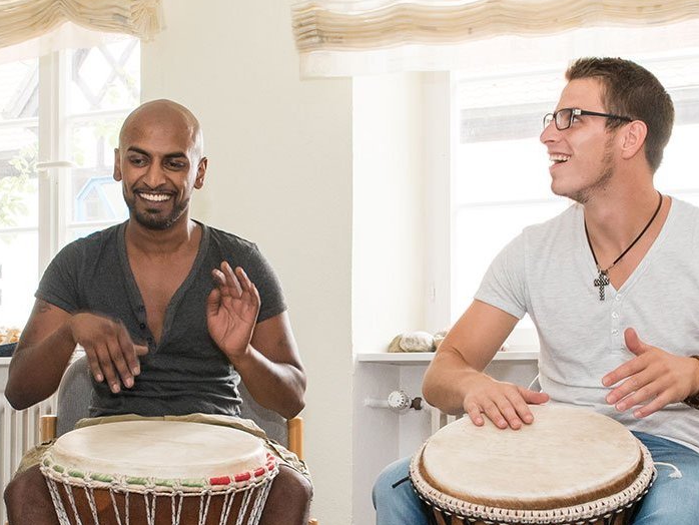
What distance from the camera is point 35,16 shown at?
14.3 feet

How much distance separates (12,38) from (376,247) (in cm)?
152

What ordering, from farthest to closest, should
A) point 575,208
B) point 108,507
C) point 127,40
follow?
point 127,40 → point 575,208 → point 108,507

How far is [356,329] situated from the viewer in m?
3.82

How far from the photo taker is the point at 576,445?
2017 mm

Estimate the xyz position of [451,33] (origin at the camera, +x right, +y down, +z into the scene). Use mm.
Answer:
(295, -663, 3753)

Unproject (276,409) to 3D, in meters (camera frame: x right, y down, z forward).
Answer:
(-0.15, 0.30, 2.54)

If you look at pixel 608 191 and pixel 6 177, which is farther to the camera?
pixel 6 177

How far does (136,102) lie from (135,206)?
202 cm

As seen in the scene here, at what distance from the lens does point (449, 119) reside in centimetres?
415

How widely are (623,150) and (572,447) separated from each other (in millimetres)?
695

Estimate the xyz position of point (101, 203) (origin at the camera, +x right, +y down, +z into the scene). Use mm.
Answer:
(-909, -212, 4603)

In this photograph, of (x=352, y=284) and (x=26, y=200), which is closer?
(x=352, y=284)

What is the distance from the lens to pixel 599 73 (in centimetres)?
249

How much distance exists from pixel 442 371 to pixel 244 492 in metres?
0.47

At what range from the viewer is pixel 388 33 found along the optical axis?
382 centimetres

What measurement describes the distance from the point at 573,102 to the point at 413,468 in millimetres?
823

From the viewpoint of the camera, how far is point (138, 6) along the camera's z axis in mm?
4169

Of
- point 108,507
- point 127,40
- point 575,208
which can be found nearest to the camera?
point 108,507

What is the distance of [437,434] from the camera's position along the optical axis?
84.3 inches

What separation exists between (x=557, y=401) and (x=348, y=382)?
4.71 feet

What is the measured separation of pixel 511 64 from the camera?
3.70 meters

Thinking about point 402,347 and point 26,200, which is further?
point 26,200
